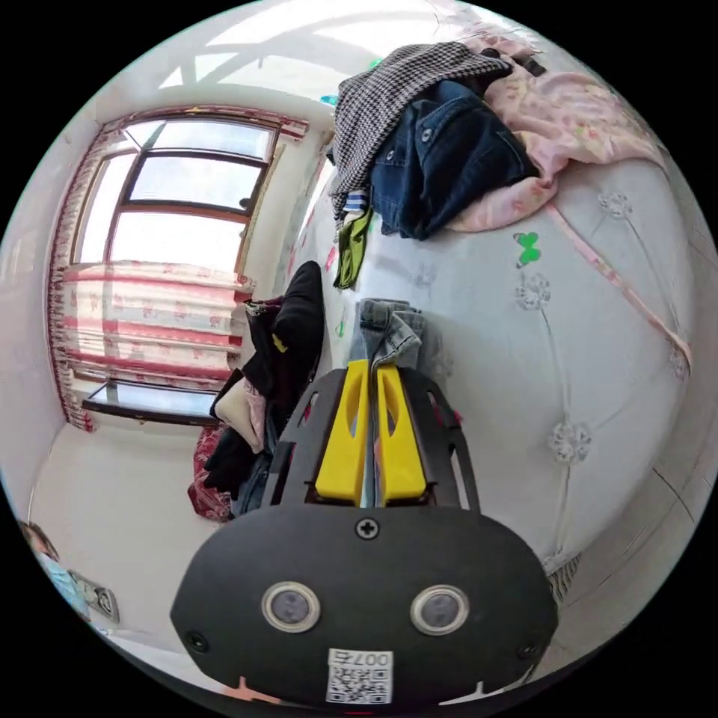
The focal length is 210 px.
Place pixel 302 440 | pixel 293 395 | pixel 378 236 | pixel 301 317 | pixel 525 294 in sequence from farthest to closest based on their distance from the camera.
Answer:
pixel 293 395 → pixel 301 317 → pixel 378 236 → pixel 525 294 → pixel 302 440

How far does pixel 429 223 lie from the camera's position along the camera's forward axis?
8.72 inches

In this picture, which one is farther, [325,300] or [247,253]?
[247,253]

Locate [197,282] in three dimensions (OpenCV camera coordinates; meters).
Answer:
(-1.316, -0.675, 1.294)

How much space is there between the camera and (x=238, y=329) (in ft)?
5.369

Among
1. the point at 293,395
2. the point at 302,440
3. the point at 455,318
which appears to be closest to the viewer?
the point at 302,440

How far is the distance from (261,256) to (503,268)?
1.856 m

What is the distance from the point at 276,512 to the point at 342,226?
0.650 meters

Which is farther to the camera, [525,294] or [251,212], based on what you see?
[251,212]

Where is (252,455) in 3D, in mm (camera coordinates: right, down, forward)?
(-492, 401, 823)

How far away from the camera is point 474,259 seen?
0.619 ft

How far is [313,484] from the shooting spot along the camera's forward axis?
6.2cm

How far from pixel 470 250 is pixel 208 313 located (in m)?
1.919

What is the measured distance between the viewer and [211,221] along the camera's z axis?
133.8 cm

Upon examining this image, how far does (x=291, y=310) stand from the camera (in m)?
0.519

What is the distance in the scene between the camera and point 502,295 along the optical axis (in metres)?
0.163

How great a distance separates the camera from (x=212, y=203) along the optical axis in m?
1.252

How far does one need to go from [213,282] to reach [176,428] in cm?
168.7

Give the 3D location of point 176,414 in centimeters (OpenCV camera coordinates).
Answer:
(-157.1, 40.5, 133.8)

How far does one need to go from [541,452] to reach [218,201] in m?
2.417

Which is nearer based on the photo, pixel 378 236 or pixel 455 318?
pixel 455 318

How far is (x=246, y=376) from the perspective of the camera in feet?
2.315

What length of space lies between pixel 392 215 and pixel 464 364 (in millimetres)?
270
